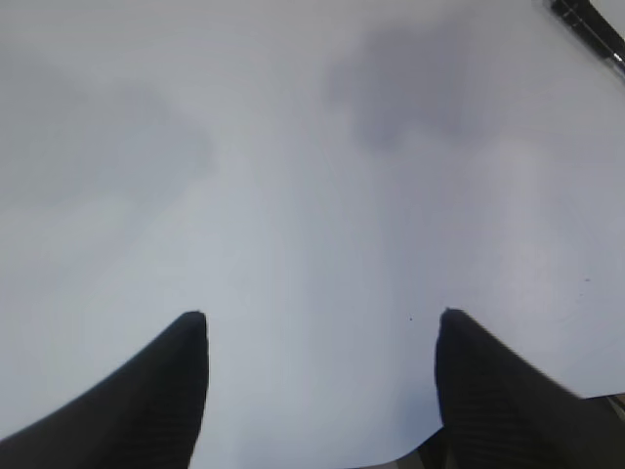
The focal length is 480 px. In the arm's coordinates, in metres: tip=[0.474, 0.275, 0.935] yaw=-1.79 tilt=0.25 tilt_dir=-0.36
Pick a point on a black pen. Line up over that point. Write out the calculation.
Black pen: pixel (580, 21)
Where the gripper would land: (307, 240)
Offset right in the image ≈ 0.148 m
Offset up in the image ≈ 0.123 m
Image right, in the arm's axes = (cos(yaw), sin(yaw)) = (cos(-1.79), sin(-1.79)) = (-0.217, -0.976)
Image up, in the arm's axes = (-sin(yaw), cos(yaw)) = (0.976, -0.217)
Move = offset right × image right + offset up × image up = 0.148 × (-0.217, -0.976) + 0.123 × (0.976, -0.217) = (0.088, -0.171) m
Target = tip + move = (0.474, 0.275) + (0.088, -0.171) = (0.562, 0.104) m
Distance to move = √(0.088² + (-0.171)²) = 0.192 m
Lined up to begin with (within 0.02 m)? 0.192 ≥ 0.02, so no
